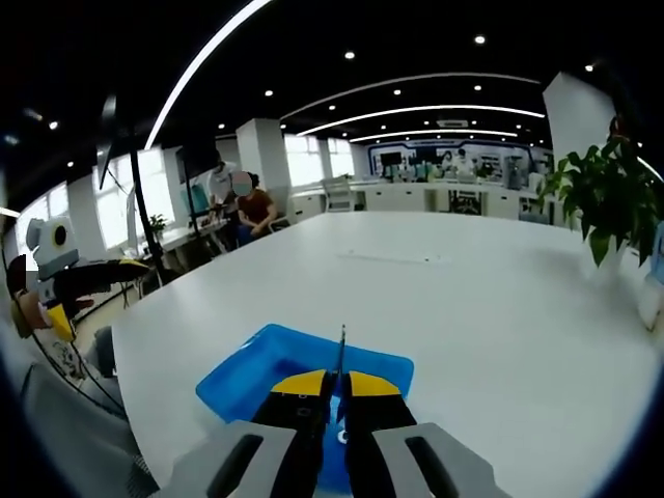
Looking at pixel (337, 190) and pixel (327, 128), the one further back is pixel (327, 128).
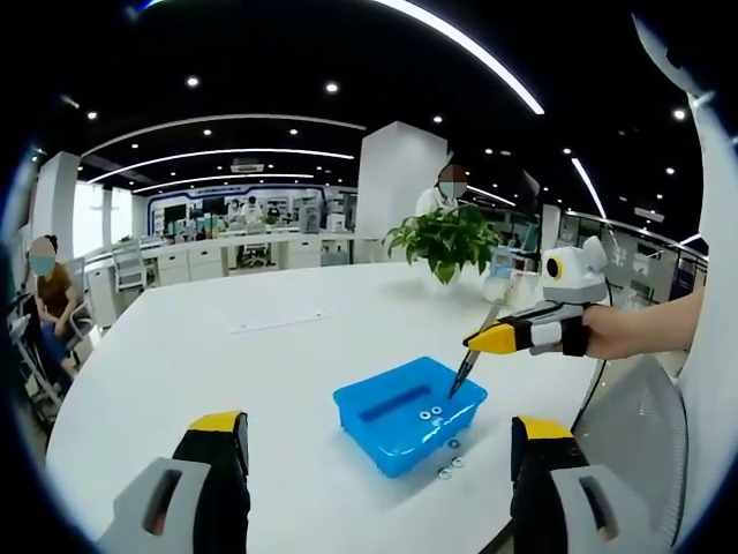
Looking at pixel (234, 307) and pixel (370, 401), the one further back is pixel (234, 307).
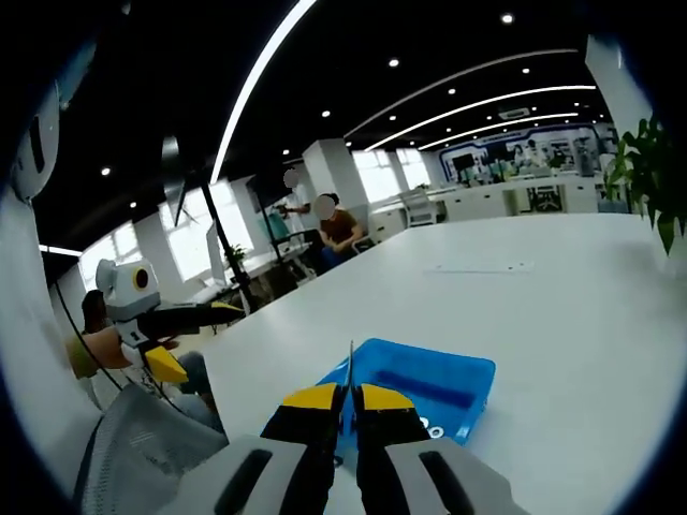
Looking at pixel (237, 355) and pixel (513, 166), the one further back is pixel (513, 166).
